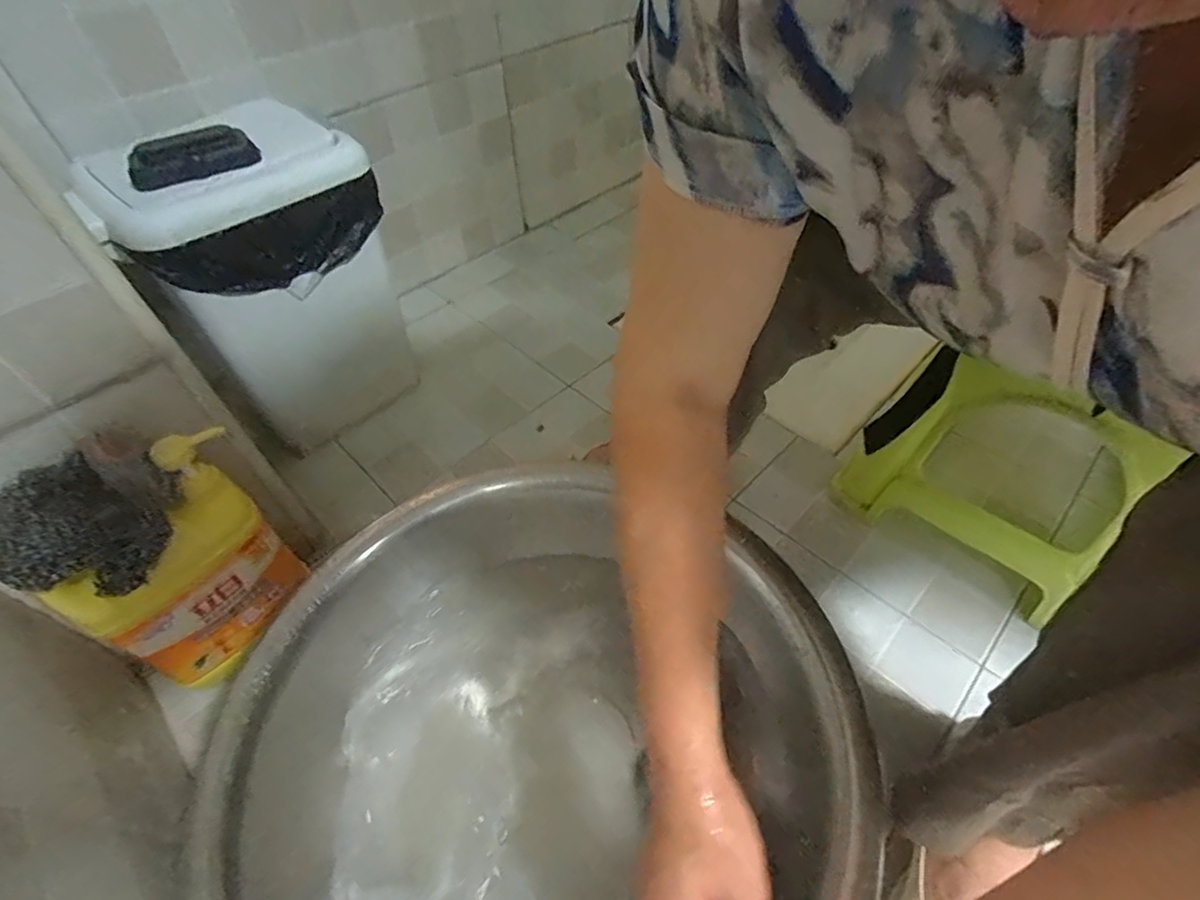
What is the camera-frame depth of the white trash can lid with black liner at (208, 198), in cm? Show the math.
Opposite edges: (74, 194), (380, 194)
Actual size across the view ≈ 31.8 cm
Apparent size = 380 − 74 = 306 px
Focal length ≈ 560 px
Distance = focal length × actual size / apparent size = 560 × 31.8 / 306 = 58.2 cm
